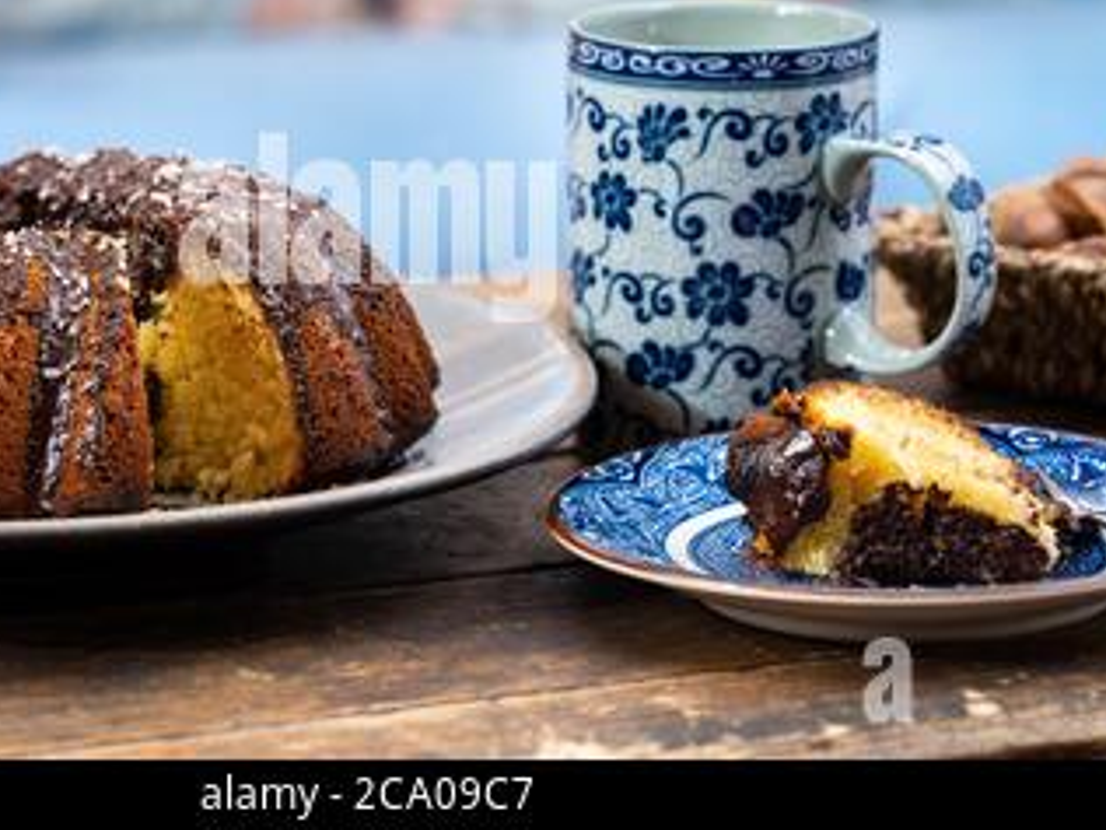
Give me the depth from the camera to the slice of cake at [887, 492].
Approximately 101.1 centimetres

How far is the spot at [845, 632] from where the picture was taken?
Approximately 100.4 centimetres

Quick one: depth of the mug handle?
Approximately 109.9 centimetres

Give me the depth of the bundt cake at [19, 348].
Approximately 103.7 centimetres

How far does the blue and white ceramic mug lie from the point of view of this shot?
Approximately 114.0 centimetres

